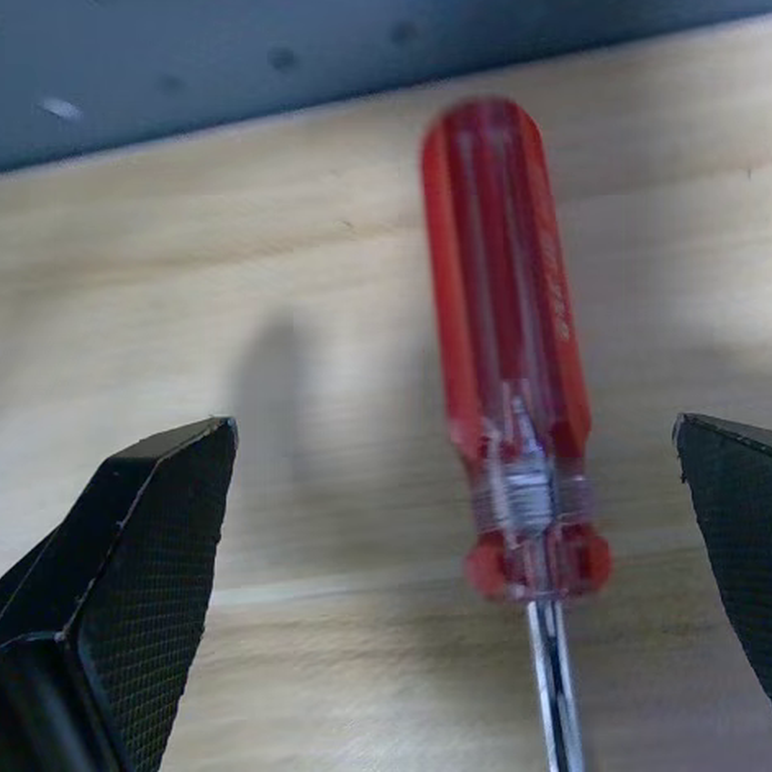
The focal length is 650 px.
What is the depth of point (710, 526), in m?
0.09
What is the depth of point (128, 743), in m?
0.07
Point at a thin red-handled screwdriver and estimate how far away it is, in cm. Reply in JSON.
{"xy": [504, 346], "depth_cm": 11.0}
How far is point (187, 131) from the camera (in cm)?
15.8
